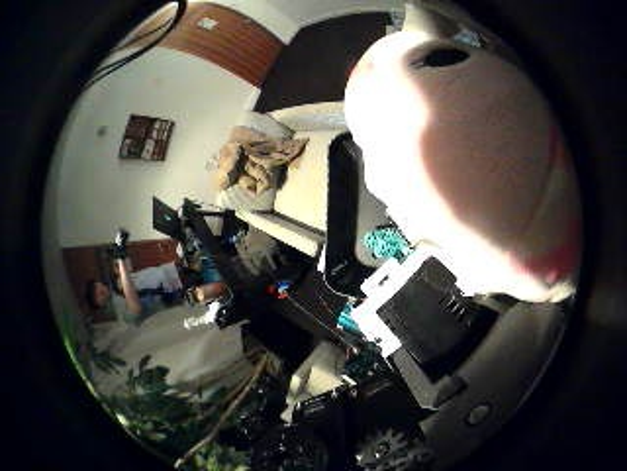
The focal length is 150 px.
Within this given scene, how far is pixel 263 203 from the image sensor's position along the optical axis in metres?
1.000

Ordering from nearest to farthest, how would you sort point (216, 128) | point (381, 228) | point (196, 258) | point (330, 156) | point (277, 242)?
point (330, 156) < point (381, 228) < point (196, 258) < point (277, 242) < point (216, 128)

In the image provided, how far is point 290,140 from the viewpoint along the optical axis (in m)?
0.897

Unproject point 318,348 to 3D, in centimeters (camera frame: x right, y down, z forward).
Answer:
(6.4, 103.4, 110.7)

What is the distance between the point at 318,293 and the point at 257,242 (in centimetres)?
70.0

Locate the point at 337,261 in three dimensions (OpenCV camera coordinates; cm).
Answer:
(6.9, 7.7, 37.5)

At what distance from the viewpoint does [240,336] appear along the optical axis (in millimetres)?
1713

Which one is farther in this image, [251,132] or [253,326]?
[253,326]

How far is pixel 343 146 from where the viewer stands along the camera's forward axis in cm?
33.6

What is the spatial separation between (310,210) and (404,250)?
655 millimetres

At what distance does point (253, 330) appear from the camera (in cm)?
123.9

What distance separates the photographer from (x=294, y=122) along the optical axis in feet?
2.723

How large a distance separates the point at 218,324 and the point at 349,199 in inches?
42.10

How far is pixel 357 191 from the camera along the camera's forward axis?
409mm

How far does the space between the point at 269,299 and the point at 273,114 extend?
1469mm

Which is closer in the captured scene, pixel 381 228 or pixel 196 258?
pixel 381 228

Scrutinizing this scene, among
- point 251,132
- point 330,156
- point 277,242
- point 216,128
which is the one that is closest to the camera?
point 330,156

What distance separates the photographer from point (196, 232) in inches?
32.19

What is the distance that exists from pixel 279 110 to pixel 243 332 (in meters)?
1.938

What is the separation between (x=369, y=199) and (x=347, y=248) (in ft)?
0.499

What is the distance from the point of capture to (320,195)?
85.0 centimetres

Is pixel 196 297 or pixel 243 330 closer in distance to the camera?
pixel 196 297

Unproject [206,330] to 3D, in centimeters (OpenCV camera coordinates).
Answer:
(-147.0, 138.5, 154.8)
